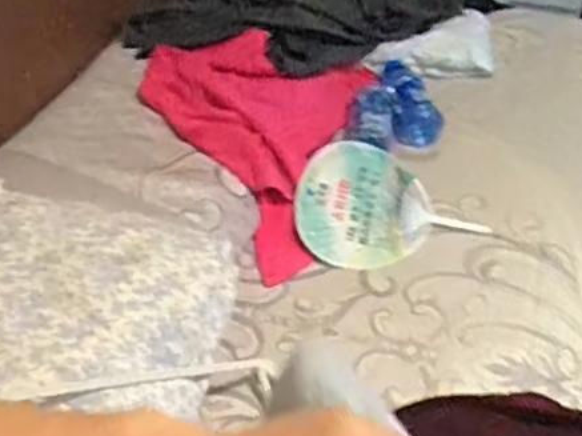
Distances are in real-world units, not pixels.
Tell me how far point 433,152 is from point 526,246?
241 mm

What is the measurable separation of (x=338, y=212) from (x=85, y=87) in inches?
19.09

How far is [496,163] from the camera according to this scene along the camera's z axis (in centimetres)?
124.8

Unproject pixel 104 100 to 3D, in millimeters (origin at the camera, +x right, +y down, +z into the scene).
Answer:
(-294, -185, 1194)

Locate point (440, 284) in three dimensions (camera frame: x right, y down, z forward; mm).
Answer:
(206, 92, 1061)

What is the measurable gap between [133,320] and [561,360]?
534 mm

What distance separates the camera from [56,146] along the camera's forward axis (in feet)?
3.615

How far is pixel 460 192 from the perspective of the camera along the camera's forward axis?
1.194 meters

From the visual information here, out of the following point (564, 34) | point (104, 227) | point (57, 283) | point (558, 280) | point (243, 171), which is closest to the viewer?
point (57, 283)

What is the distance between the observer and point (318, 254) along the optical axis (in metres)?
1.104

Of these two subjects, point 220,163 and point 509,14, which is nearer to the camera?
point 220,163

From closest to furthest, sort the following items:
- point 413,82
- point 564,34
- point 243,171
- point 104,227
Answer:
point 104,227, point 243,171, point 413,82, point 564,34

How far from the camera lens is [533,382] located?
0.948m

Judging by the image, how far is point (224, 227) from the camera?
3.564 ft

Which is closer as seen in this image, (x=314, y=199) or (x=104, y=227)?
(x=104, y=227)

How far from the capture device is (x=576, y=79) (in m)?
1.401

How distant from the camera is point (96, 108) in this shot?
1.178 meters

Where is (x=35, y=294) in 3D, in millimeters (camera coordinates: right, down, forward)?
(-287, 85, 842)

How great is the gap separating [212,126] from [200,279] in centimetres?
35.5

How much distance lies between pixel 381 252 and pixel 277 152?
23.9 centimetres

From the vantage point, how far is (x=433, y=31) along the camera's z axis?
145.1cm

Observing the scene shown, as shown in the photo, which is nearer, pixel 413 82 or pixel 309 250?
pixel 309 250

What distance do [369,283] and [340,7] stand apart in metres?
0.636
